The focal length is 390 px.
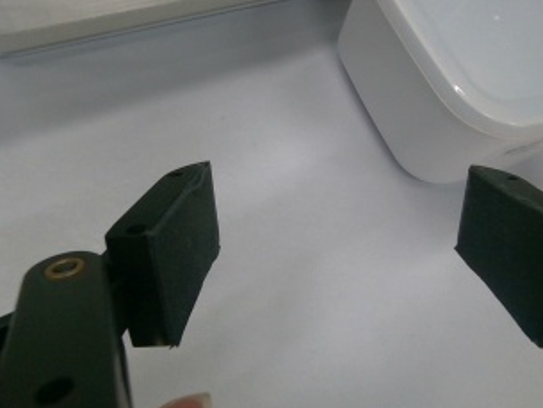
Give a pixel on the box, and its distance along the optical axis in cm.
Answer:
(479,70), 15.3 cm

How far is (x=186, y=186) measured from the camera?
9.2 centimetres

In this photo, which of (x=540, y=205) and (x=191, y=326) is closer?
(x=540, y=205)

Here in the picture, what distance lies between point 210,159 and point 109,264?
11.3cm

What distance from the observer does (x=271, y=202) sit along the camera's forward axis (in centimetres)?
18.1

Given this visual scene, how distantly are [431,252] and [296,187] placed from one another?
7.4 centimetres

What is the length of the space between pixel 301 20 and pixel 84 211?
0.558ft

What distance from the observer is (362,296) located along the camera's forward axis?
0.552ft

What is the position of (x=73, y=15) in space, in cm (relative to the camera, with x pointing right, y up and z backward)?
(-9.2, 8.9, -18.9)

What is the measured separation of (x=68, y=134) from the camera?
0.18 meters

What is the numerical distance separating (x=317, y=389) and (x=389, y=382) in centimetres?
3.1

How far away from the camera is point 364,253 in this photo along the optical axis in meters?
0.18

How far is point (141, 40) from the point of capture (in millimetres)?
208

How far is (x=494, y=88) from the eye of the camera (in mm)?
149

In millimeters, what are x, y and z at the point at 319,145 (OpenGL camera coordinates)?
(26, 31, -201)

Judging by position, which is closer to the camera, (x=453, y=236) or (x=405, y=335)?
(x=405, y=335)

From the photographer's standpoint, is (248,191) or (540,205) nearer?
(540,205)

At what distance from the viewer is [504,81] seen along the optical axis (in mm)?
153
